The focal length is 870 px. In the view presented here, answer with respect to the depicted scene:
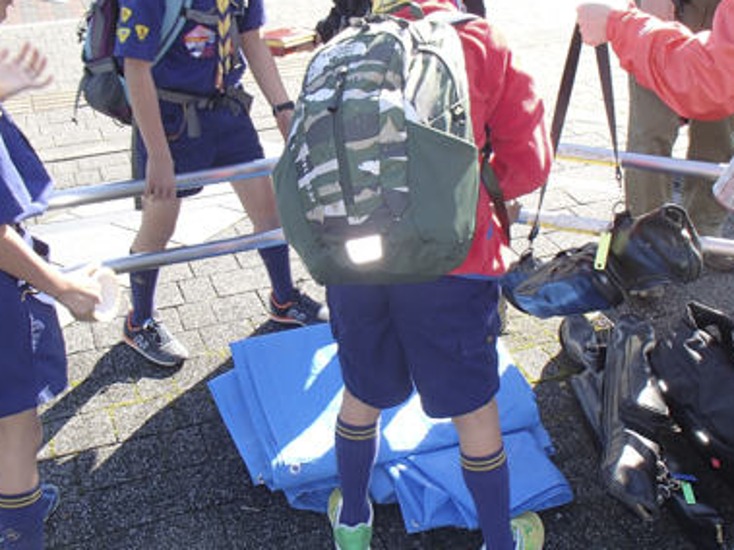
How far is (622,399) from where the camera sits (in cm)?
286

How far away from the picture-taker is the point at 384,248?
1903 millimetres

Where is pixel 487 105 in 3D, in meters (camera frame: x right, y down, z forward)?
(0.30, -0.42, 2.14)

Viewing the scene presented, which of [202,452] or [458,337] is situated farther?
[202,452]

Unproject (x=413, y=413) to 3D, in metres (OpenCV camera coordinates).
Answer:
(0.17, 0.49, 3.13)

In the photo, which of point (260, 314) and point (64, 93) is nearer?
point (260, 314)

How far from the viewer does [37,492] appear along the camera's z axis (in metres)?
2.36

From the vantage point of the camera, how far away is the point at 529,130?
2.19 m

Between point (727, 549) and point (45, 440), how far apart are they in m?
2.32

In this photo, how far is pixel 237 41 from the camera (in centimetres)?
342

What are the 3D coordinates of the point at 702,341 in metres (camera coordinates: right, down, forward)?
(1.13, 0.23, 2.96)

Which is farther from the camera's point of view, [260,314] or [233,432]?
[260,314]

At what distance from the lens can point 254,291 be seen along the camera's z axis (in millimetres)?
4181

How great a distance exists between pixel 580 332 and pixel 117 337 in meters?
1.96

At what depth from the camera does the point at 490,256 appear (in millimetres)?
2191

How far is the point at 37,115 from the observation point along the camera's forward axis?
6899 millimetres

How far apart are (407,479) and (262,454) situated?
20.2 inches

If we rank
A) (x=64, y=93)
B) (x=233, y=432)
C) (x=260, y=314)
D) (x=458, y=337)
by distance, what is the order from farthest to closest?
(x=64, y=93), (x=260, y=314), (x=233, y=432), (x=458, y=337)

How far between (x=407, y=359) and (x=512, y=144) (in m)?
0.62

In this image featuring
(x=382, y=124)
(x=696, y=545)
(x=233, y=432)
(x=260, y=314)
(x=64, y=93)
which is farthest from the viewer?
(x=64, y=93)

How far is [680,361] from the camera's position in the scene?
2914mm

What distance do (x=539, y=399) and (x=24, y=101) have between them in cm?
560

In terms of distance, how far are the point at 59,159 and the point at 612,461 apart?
4604mm
